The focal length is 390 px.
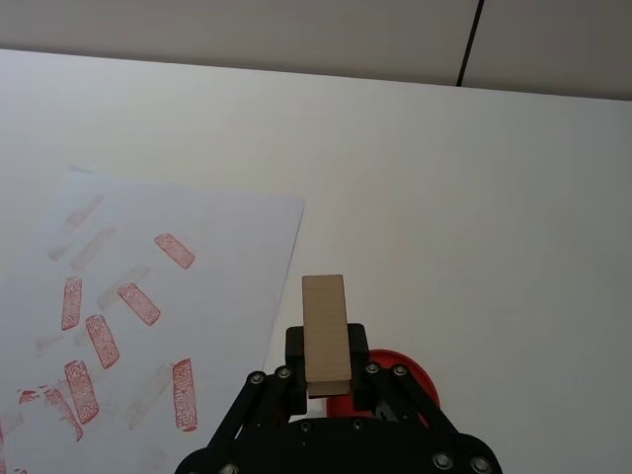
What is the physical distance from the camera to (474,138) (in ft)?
1.101

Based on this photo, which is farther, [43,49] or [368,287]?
[43,49]

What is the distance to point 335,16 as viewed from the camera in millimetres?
348

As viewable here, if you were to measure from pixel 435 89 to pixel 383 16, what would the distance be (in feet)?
0.270

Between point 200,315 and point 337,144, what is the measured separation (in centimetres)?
18.3

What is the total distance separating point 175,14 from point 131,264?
258mm

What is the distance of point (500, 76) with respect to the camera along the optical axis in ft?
1.185

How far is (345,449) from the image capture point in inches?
4.33

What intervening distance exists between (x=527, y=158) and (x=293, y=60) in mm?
241

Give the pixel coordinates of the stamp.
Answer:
[325, 336]

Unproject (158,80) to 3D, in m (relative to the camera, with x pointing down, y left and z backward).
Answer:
(-0.165, 0.163, -0.406)

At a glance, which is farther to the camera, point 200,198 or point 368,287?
point 200,198

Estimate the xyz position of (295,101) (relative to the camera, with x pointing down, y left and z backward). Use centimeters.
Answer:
(-13.1, 1.8, -37.4)

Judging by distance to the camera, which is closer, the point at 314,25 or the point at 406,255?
the point at 406,255

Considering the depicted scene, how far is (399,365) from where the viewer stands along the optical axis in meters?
0.156

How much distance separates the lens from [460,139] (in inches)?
13.22

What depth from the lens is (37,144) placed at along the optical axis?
0.364 meters

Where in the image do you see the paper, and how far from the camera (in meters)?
(228, 247), 0.294 meters

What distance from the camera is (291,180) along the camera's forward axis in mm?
325
